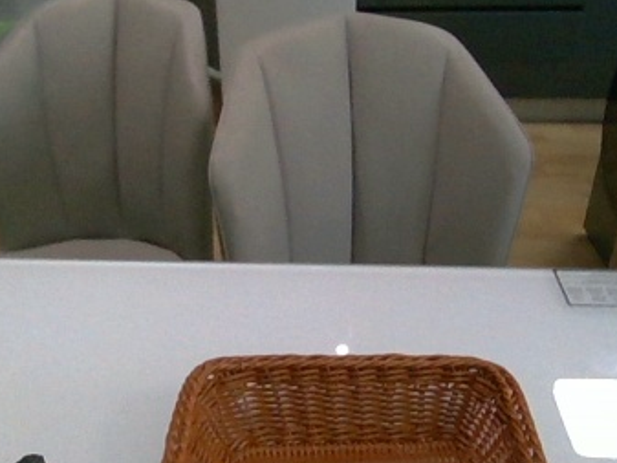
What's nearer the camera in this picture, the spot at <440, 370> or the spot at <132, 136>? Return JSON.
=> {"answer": "spot at <440, 370>"}
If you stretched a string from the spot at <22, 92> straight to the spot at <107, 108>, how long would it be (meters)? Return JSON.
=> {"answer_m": 0.15}
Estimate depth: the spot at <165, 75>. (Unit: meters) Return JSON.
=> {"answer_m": 1.32}
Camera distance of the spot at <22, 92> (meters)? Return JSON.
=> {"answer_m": 1.35}
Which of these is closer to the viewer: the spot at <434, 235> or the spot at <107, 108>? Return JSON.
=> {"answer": "spot at <434, 235>"}
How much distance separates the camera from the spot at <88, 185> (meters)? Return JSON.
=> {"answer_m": 1.44}
